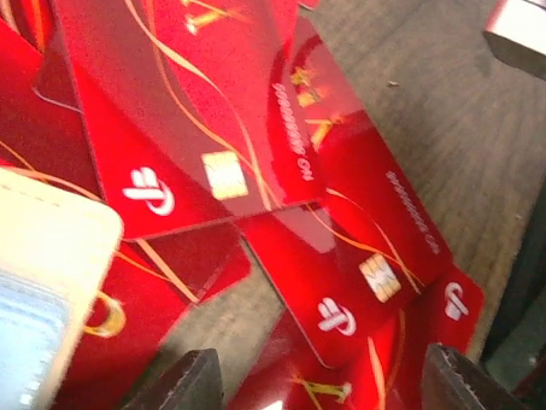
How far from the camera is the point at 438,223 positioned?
0.14 m

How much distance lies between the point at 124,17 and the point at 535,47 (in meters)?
0.09

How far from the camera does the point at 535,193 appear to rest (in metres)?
0.16

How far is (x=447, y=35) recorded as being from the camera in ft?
0.55

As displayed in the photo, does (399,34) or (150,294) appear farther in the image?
(399,34)

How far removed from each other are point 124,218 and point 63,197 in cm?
1.2

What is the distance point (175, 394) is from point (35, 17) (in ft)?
0.27

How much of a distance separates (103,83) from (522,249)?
137 mm

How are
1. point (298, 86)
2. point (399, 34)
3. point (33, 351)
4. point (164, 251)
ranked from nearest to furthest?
point (33, 351) < point (164, 251) < point (298, 86) < point (399, 34)

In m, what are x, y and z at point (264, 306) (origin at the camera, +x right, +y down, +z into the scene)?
(-0.002, 0.023, 0.109)

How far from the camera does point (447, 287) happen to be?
132mm

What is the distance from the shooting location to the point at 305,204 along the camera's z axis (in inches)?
4.73

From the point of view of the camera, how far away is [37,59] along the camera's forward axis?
0.10 metres

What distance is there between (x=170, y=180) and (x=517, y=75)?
0.15 metres

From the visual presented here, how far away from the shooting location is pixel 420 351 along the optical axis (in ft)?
0.40

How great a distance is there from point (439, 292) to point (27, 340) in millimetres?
101

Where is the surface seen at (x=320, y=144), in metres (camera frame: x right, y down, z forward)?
(0.013, -0.016, 0.127)

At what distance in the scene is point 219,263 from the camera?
0.349 ft

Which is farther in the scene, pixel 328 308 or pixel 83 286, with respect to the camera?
pixel 328 308

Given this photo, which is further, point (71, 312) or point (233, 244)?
point (233, 244)

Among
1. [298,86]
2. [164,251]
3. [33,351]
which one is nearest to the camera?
[33,351]

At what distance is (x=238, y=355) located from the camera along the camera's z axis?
0.10 meters

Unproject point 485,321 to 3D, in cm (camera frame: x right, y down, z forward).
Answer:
(6.4, 3.5, 13.6)
